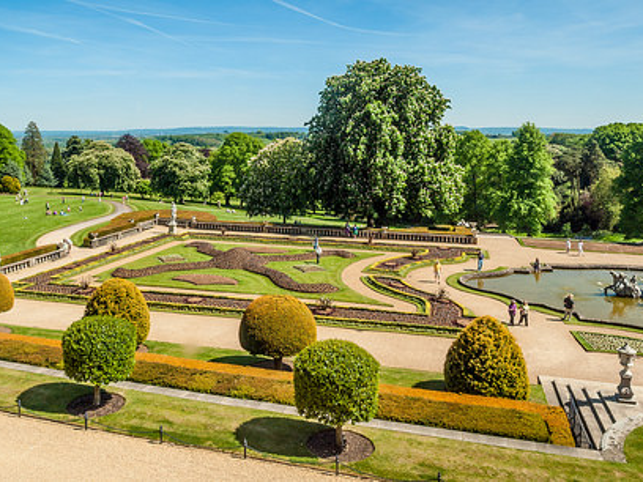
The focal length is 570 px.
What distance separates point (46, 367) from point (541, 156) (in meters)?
58.2

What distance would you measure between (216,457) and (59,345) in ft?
35.3

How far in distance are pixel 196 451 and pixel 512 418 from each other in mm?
9081

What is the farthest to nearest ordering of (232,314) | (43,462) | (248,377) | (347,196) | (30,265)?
(347,196)
(30,265)
(232,314)
(248,377)
(43,462)

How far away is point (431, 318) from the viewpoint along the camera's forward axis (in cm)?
2983

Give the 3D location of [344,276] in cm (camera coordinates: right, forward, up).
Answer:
(154, 4019, -248)

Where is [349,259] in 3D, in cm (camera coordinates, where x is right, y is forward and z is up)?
(214, 4601, -145)

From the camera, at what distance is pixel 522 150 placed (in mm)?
65889

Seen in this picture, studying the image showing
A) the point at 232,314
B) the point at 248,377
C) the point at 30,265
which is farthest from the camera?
the point at 30,265

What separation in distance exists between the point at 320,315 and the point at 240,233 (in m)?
28.0

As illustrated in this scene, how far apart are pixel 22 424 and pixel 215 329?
12056 millimetres

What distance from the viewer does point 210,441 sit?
15.6 metres

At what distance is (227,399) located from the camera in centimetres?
1882

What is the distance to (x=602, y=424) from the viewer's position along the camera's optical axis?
18391 mm

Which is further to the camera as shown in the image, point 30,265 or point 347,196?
point 347,196

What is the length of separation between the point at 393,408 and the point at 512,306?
46.3 feet

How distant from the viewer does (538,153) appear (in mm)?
65458

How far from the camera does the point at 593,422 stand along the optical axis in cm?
1853

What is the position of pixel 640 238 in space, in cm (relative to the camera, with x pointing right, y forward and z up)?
(3892, 7370, 29)

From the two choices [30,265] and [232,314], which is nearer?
[232,314]

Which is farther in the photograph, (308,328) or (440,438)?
(308,328)

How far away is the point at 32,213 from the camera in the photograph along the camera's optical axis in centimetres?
7049

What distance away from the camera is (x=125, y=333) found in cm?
1742
